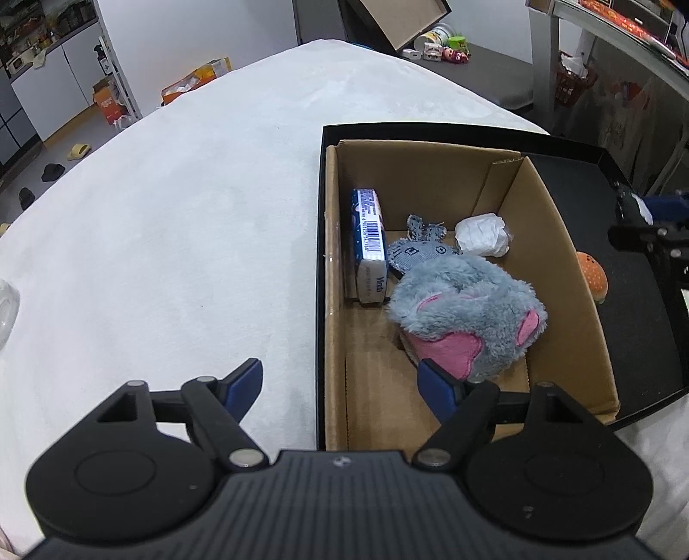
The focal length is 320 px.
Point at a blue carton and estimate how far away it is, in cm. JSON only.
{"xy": [369, 241], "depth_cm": 20.7}
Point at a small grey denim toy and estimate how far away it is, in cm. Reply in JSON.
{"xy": [416, 248], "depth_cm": 24.3}
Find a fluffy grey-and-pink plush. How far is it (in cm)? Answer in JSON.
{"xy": [465, 310], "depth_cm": 17.1}
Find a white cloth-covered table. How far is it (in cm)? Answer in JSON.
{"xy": [172, 216], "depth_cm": 33.4}
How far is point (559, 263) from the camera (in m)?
0.174
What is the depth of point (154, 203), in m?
0.352
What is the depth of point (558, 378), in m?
0.168
